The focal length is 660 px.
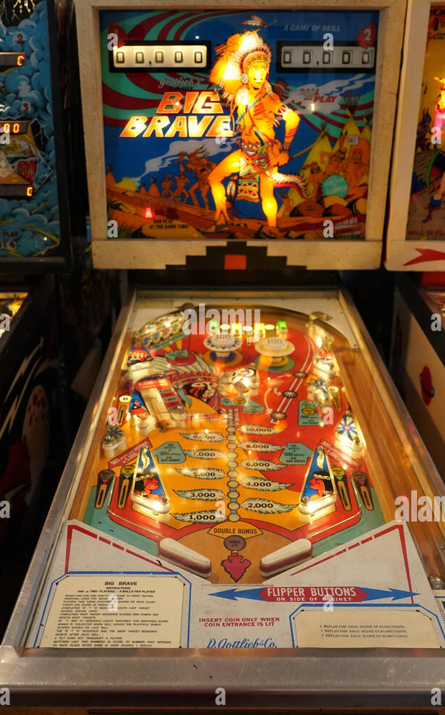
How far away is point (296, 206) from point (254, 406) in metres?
0.67

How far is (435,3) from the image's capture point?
168cm

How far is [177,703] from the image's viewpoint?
94 cm

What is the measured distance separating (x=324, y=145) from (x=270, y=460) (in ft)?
3.17

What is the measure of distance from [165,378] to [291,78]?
90cm

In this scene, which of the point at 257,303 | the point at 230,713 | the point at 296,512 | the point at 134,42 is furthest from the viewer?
the point at 257,303

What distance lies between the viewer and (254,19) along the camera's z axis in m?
1.77

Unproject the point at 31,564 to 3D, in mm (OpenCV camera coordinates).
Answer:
(-332, 360, 1143)

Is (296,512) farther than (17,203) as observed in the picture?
No

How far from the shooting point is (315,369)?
5.91ft

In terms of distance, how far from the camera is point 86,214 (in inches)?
86.5

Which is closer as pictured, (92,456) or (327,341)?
(92,456)

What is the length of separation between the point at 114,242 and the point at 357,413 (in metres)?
0.88

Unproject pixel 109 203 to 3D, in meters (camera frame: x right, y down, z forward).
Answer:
(-0.34, -0.46, 1.95)

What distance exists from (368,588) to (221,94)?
1367 mm

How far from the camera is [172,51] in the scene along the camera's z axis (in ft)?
5.89

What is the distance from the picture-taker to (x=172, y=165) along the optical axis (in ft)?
6.25

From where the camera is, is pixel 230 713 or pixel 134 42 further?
pixel 134 42

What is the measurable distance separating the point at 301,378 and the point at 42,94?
1.05 meters

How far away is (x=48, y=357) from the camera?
216cm

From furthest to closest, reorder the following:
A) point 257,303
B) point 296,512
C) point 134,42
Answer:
point 257,303, point 134,42, point 296,512

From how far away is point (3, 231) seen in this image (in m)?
1.93

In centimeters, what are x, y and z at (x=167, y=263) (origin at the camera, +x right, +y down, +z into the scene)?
(-16, -28, 197)
